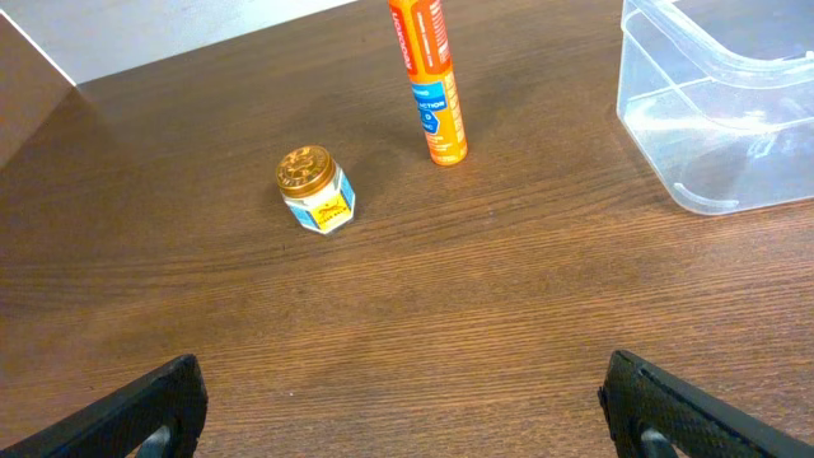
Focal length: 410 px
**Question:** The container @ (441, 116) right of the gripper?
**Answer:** yes

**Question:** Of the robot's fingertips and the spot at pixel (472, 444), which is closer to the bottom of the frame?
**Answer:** the spot at pixel (472, 444)

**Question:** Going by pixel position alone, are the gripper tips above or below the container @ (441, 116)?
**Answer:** below

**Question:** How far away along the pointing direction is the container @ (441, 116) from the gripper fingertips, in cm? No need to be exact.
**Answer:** 21cm

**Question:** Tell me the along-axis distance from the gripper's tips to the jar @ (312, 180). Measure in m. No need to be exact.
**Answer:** 0.18m

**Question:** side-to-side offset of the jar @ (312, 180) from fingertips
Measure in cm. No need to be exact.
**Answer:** left by 6cm

